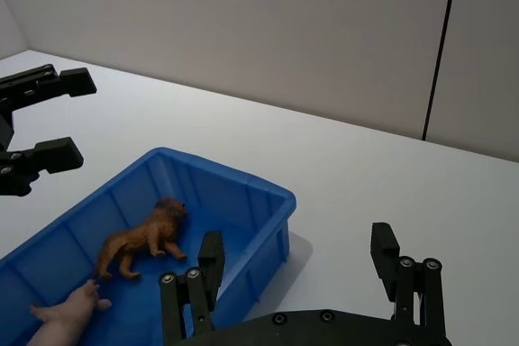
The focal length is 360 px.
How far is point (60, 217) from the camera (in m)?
0.31
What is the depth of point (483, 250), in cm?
33.3
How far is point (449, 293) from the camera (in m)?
0.30
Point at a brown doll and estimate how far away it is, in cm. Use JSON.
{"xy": [140, 239], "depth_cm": 33.4}
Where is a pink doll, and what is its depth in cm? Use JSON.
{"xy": [59, 314], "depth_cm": 27.7}
